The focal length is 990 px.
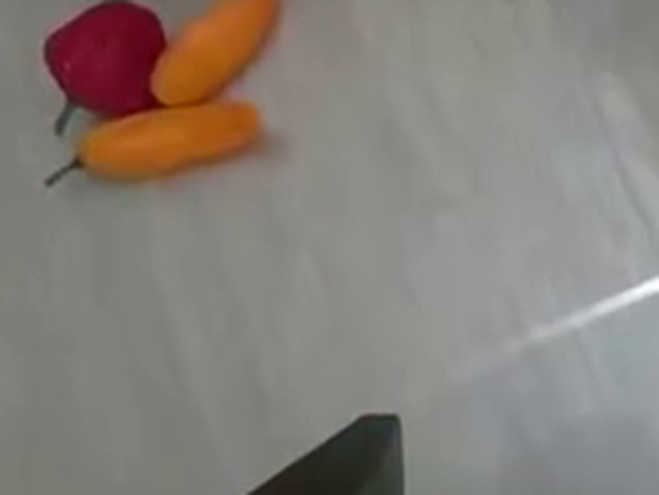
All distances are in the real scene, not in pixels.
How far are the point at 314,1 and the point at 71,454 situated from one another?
14.9cm

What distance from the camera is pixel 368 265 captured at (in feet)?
0.920

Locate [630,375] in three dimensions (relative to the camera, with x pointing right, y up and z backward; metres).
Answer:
(0.081, -0.034, -0.255)

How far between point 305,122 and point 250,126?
0.016m

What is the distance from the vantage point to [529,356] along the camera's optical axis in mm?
263

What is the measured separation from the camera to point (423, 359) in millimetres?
270

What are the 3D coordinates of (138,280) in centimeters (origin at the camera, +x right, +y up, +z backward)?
(-5.3, -1.0, -29.7)

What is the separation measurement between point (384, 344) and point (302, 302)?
0.027 meters

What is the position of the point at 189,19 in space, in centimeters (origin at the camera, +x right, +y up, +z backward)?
(-4.1, 6.9, -31.2)

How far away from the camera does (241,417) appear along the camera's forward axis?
280mm

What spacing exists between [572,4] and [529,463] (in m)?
0.133

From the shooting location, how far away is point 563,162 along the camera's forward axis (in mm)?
273

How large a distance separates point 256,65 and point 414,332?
0.095 m

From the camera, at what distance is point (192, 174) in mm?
300

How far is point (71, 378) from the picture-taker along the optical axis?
29.5 cm

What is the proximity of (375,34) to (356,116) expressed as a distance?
26 mm

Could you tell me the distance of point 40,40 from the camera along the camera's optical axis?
324mm

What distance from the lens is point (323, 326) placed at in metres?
0.280
